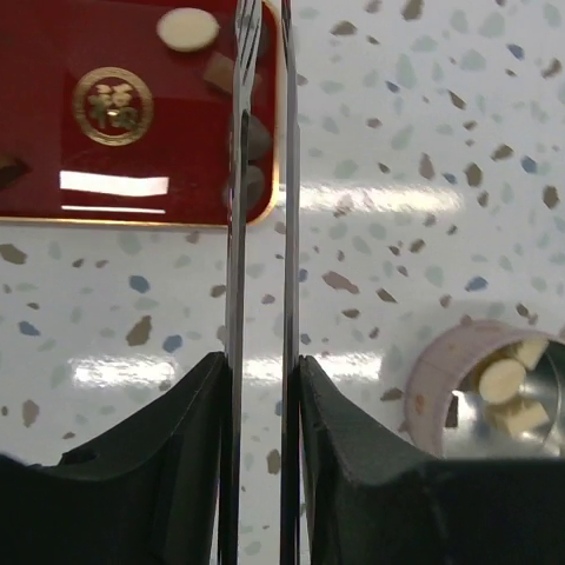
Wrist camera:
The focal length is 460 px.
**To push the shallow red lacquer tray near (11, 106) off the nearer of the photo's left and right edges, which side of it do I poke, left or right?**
right

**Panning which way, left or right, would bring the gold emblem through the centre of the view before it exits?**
left

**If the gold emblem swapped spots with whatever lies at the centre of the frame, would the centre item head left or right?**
left

